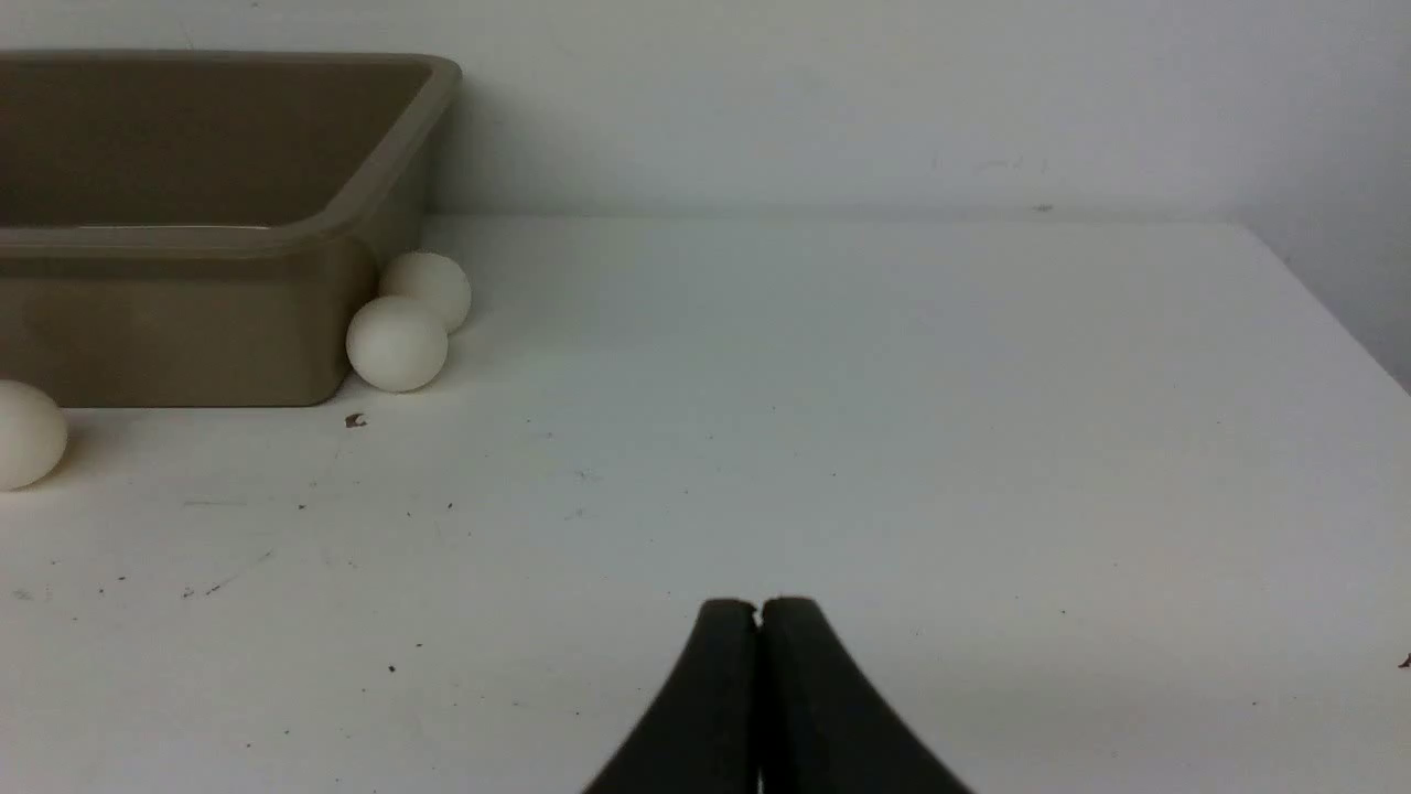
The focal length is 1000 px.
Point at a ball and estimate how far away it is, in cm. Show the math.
Location: (399, 343)
Endpoints: (361, 308), (431, 378)
Span in pixels = sqrt((431 - 361)^2 + (378 - 308)^2) = 99 px
True span: about 4.0 cm
Distance = focal length * true span / span in pixels = 1000 * 4.0 / 99 = 40.4 cm
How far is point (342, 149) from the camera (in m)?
0.536
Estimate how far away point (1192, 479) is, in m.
0.394
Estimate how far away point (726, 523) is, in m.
0.366
